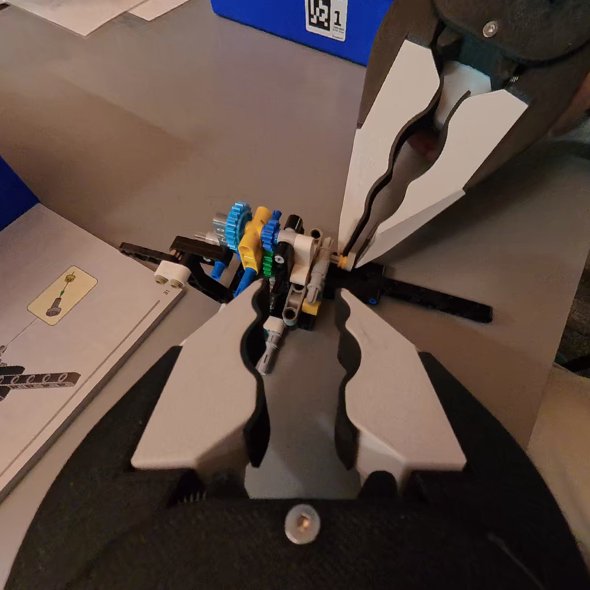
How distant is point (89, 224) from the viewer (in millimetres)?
217

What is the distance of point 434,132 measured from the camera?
0.622ft

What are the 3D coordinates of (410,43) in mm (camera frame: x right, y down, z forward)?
(55, -115, 148)

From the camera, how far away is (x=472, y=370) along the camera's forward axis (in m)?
0.162

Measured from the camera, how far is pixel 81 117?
269 millimetres

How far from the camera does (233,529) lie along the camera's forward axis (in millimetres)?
47

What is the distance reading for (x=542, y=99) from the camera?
13.4 centimetres

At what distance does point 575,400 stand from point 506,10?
0.974ft

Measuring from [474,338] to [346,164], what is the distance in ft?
0.517

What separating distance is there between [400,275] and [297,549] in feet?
0.562

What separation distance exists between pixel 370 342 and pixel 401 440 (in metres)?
0.035

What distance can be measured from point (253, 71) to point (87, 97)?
145 millimetres

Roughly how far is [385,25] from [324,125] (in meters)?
0.113

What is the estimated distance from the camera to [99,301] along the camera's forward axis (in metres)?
0.185

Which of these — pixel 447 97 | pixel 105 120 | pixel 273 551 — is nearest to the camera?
pixel 273 551

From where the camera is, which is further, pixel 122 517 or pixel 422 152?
pixel 422 152

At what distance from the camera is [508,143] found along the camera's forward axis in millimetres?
139

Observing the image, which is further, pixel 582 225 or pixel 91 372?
pixel 582 225

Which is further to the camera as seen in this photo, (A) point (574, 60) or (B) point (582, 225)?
(B) point (582, 225)

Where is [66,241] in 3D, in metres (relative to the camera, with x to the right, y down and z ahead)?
(-0.146, -0.033, 0.206)

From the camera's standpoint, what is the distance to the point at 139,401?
7.6cm

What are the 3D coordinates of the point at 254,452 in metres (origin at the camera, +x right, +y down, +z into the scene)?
(-0.009, 0.038, 0.070)

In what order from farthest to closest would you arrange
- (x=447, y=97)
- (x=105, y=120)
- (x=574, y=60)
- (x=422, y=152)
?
(x=105, y=120) > (x=422, y=152) > (x=447, y=97) > (x=574, y=60)
